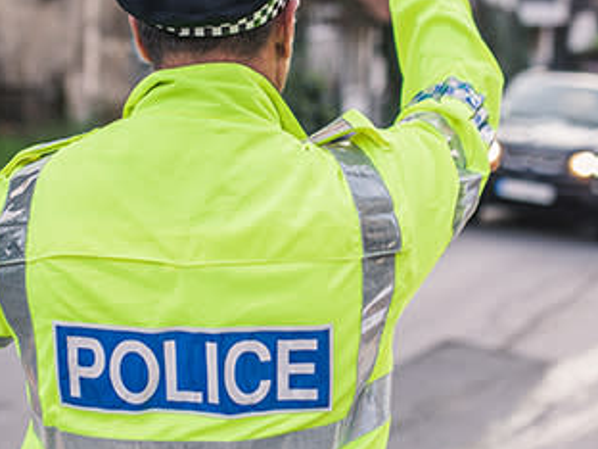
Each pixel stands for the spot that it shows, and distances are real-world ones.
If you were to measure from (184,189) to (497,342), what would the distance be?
5186 millimetres

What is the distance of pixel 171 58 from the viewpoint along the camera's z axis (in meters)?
1.44

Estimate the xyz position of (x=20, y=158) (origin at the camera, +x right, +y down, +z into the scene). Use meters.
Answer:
(-0.47, -0.11, 1.51)

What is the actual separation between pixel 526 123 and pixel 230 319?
9607 millimetres

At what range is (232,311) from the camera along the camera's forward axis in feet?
4.41

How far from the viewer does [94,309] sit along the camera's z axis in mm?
1364

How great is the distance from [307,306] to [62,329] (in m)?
0.38

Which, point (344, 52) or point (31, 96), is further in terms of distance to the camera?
point (344, 52)

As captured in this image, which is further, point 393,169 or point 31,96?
point 31,96

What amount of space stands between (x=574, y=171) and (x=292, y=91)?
16.8ft

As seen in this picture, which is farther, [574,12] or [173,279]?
[574,12]

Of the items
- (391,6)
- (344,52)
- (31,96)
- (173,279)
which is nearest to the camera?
(173,279)

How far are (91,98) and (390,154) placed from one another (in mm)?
11571

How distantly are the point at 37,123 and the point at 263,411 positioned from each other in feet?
36.2

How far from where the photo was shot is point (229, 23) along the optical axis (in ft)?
4.52

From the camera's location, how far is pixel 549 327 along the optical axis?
6.64 meters

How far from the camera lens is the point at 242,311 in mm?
1347

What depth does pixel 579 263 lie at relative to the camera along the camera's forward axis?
8871mm

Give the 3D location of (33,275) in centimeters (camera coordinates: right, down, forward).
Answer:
(-40, 8, 138)

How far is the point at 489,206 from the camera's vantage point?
34.3ft

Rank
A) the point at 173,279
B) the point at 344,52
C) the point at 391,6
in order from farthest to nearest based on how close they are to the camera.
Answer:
the point at 344,52 → the point at 391,6 → the point at 173,279

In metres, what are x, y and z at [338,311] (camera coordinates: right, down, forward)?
(0.06, 0.13, 1.39)

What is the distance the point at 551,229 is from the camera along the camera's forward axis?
10.7 meters
